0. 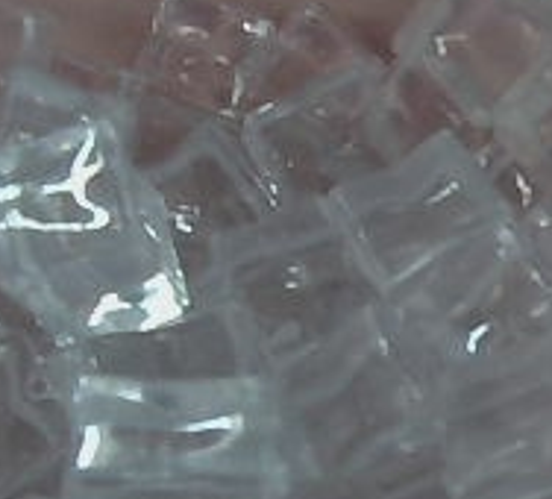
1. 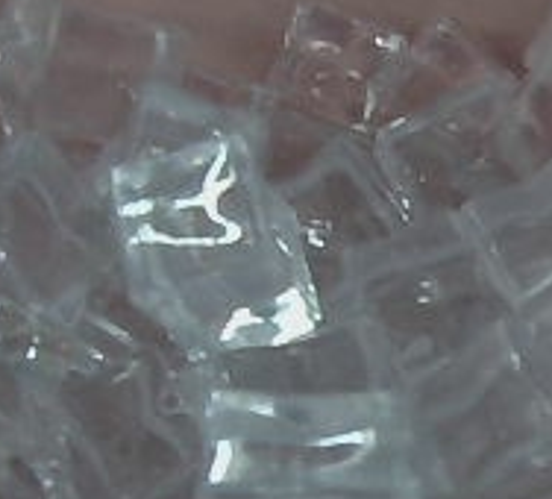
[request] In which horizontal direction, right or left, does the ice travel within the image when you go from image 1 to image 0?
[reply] Left.
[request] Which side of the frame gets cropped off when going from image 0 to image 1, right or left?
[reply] Right.
